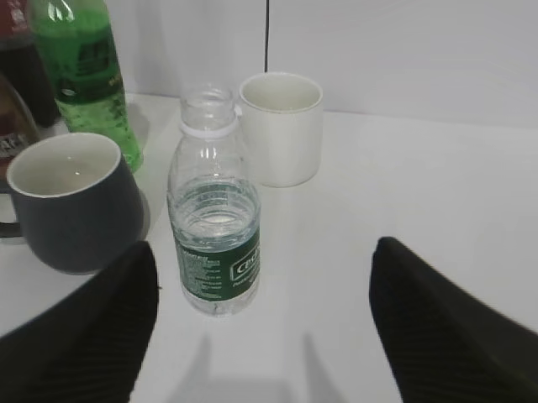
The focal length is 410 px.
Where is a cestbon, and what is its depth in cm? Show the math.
Pixel: (215, 220)
Opposite edges: (168, 208), (256, 193)
Size in the image = √((256 - 168)² + (208 - 193)²) = 89 px
Real size ≈ 5.2 cm
Depth = focal length × real size / size in the image = 410 × 5.2 / 89 = 24.0 cm
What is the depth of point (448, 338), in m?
0.079
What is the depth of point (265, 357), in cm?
27.2
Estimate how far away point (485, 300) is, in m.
0.306
